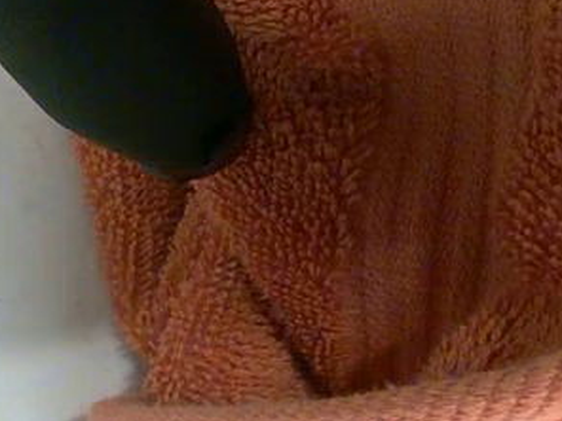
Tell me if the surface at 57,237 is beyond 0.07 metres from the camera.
Yes.
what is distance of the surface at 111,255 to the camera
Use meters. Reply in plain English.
In camera coordinates, the surface at 111,255 has a depth of 0.150 metres.
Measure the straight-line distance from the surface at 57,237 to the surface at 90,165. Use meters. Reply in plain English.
The distance of the surface at 57,237 from the surface at 90,165 is about 0.016 metres.
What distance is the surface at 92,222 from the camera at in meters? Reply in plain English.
The camera is separated from the surface at 92,222 by 0.157 metres.
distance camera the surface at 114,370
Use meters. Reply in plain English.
Looking through the camera, the surface at 114,370 is about 0.152 metres away.
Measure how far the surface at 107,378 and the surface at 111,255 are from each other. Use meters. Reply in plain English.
The distance from the surface at 107,378 to the surface at 111,255 is 0.024 metres.
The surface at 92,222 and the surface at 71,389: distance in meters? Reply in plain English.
The surface at 92,222 and the surface at 71,389 sit about 0.033 metres from each other.
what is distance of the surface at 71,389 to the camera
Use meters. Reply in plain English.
From the lens, the surface at 71,389 is about 0.146 metres away.
